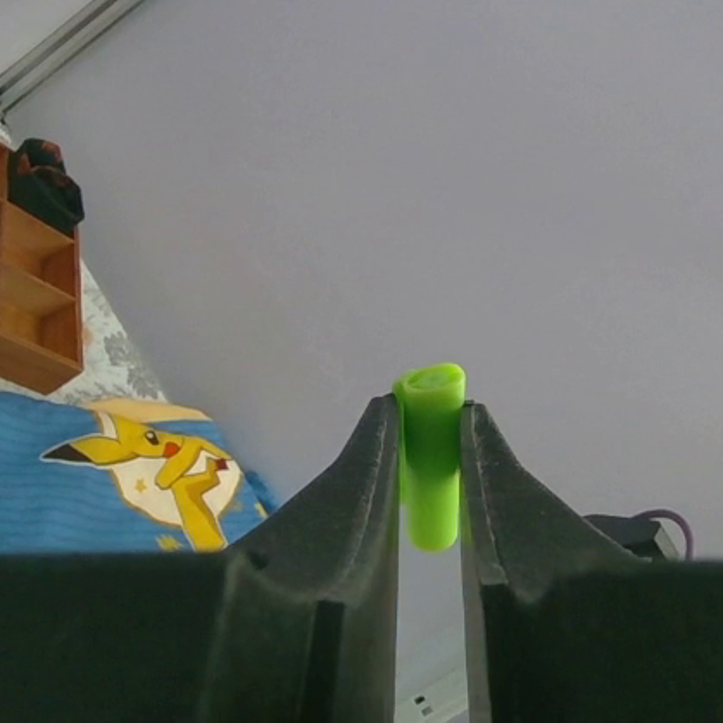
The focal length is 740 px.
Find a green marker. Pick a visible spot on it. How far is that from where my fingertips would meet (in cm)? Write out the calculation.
Where the fingertips would meet: at (434, 410), depth ~ 14.9 cm
Green marker: at (428, 387), depth ~ 13.4 cm
Ahead = object depth - fingertip depth = 13.4 - 14.9 = -1.5 cm
Right of the fingertips ~ -0.1 cm
Down from the fingertips ~ -0.6 cm
Distance = sqrt(ahead**2 + right**2 + down**2) = sqrt((-1.5)**2 + (-0.1)**2 + (-0.6)**2) = 1.6 cm
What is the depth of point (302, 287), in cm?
89.9
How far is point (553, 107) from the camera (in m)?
0.824
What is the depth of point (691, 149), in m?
0.800
